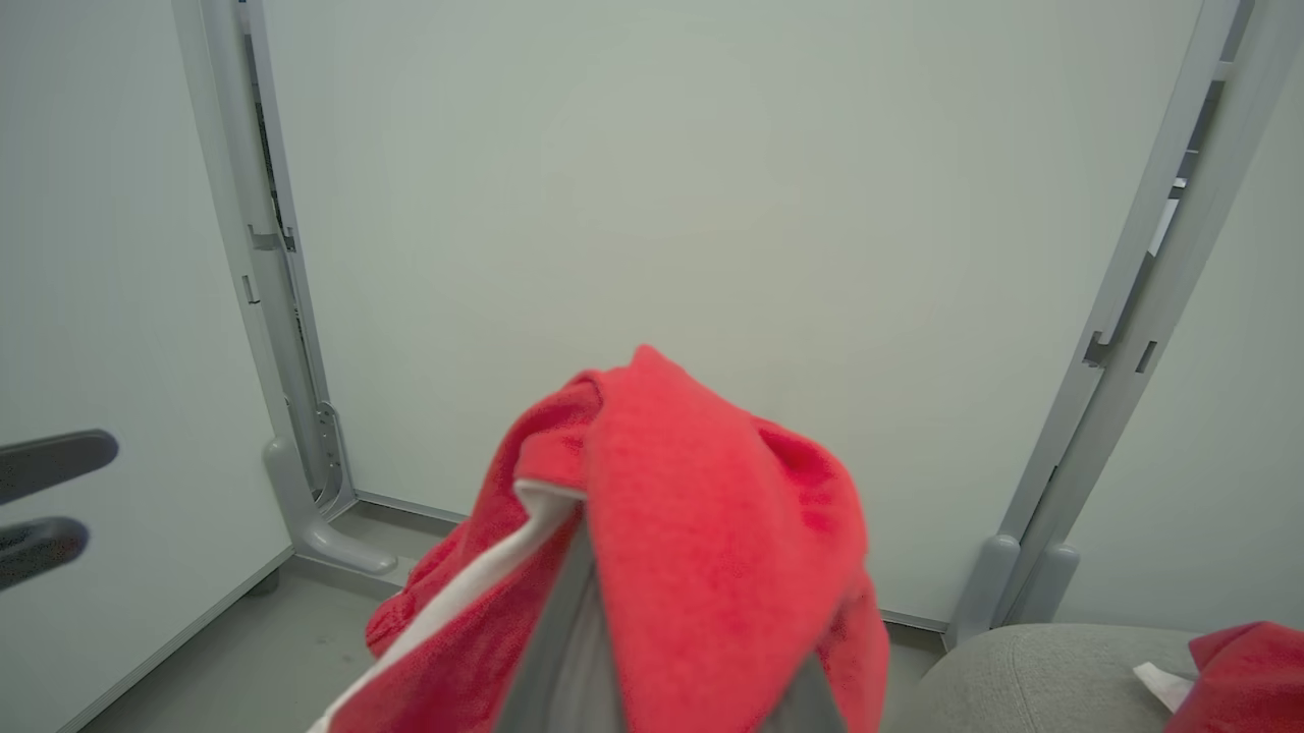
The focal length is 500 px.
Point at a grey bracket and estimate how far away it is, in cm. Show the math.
Position in the image: (319, 541)
Opposite edges: (264, 460), (360, 571)
Span in the image = sqrt((360 - 264)^2 + (571 - 460)^2) = 147 px
True span ≈ 19.9 cm
Depth = focal length * true span / span in the image = 500 * 19.9 / 147 = 67.7 cm
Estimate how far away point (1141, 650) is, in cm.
33.0
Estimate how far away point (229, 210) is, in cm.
55.2
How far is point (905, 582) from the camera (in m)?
0.658
